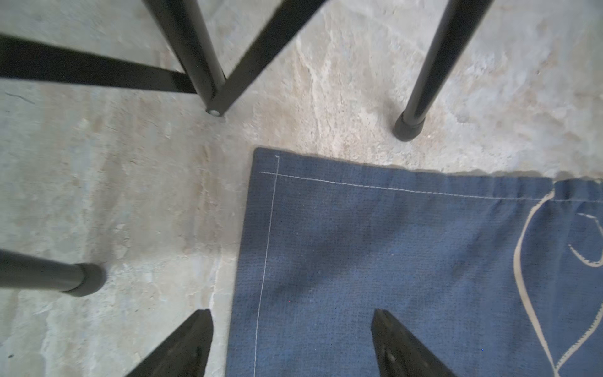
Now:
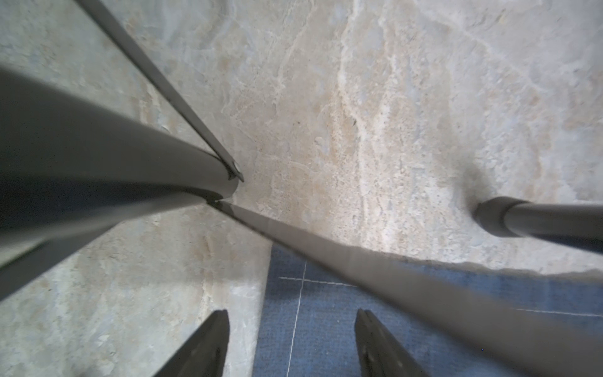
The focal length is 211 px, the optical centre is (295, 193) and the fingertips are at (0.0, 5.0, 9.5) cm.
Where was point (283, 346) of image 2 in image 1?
[263, 227]
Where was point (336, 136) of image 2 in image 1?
[297, 79]
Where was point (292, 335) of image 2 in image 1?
[269, 218]
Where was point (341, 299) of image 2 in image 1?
[305, 189]
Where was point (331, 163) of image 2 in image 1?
[294, 96]
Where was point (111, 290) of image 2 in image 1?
[129, 188]
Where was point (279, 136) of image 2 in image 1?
[257, 77]
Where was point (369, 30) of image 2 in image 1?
[315, 15]
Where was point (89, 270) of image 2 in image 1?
[113, 171]
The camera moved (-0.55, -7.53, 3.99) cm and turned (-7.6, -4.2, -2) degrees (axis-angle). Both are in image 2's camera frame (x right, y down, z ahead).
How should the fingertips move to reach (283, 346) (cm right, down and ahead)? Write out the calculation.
Match in image 1: (263, 227)
Lens distortion: small
With the camera's turn undone = (263, 227) rotated by (7.6, 4.2, 2) degrees = (278, 198)
Shift in y = 198 - 346 = -148 px
Pixels from centre = 198 - 193 = 5 px
Depth = (focal length * move down - pixels from centre * move ahead) / shift = (211 * (-7.53) - 5 * 3.99) / (-148) = (-1588.83 - 19.95) / (-148) = -1608.78 / (-148) = 10.9 cm
Right of the camera ~ -0.6 cm
Down from the camera ~ 7.4 cm
Offset = (right, down, depth) - fingertips = (-0.6, 7.4, 10.9) - (0.0, 5.0, 9.5) = (-0.6, 2.4, 1.4) cm
Is that point where the fingertips would close? no
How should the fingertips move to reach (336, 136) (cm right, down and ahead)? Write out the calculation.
Match in image 1: (297, 79)
Lens distortion: small
With the camera's turn undone = (297, 79) rotated by (7.6, 4.2, 2) degrees = (318, 40)
Shift in y = 40 - 136 = -96 px
Pixels from centre = 40 - 193 = -153 px
Depth = (focal length * move down - pixels from centre * move ahead) / shift = (211 * (-7.53) - (-153) * 3.99) / (-96) = (-1588.83 - (-610.47)) / (-96) = -978.36 / (-96) = 10.2 cm
Right of the camera ~ 2.0 cm
Down from the camera ~ -2.6 cm
Offset = (right, down, depth) - fingertips = (2.0, -2.6, 10.2) - (0.0, 5.0, 9.5) = (2.0, -7.6, 0.7) cm
Is that point where the fingertips would close? no
